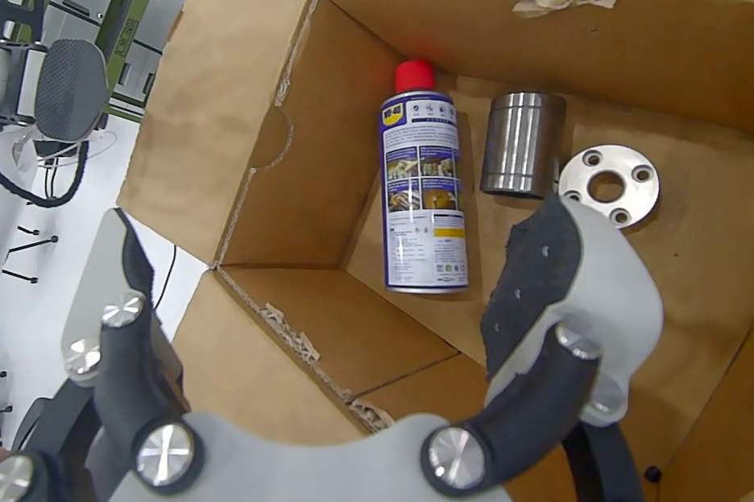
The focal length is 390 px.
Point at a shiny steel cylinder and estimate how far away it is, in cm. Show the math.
Pixel: (525, 121)
Edges: (517, 195), (529, 91)
Size in the image = √((529 − 517)² + (195 − 91)²) = 105 px
Real size ≈ 7.4 cm
Depth = focal length × real size / size in the image = 390 × 7.4 / 105 = 27.5 cm
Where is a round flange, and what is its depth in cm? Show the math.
Pixel: (640, 180)
Edges: (572, 158), (655, 205)
Size in the image = √((655 − 572)² + (205 − 158)²) = 95 px
Real size ≈ 5.7 cm
Depth = focal length × real size / size in the image = 390 × 5.7 / 95 = 23.4 cm
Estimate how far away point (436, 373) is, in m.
0.269
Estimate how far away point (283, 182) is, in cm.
32.6
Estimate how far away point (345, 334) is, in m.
0.285
